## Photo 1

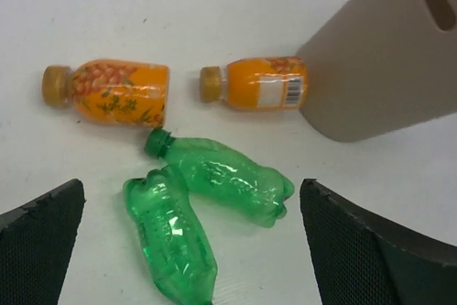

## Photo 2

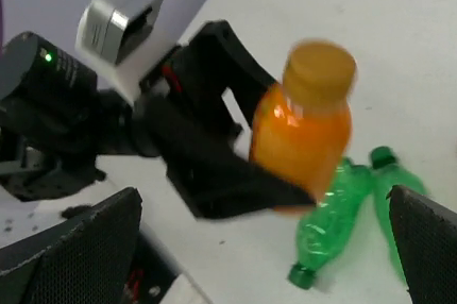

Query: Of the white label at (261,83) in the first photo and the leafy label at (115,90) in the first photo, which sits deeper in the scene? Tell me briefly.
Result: The white label lies farther out.
